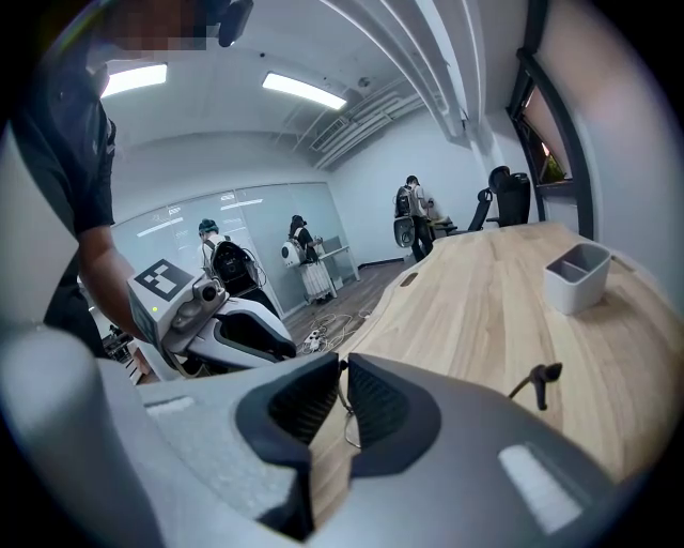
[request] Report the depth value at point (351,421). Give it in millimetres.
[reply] Roughly 169 mm.
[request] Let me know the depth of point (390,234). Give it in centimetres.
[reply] It's about 339.0 cm away.
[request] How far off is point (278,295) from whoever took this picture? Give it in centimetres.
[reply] Point (278,295) sits about 276.0 cm away.
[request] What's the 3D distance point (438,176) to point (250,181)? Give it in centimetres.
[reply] That's roughly 339.0 cm.
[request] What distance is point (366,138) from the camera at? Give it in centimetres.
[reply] 287.7 cm, roughly.
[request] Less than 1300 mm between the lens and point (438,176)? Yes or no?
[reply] no
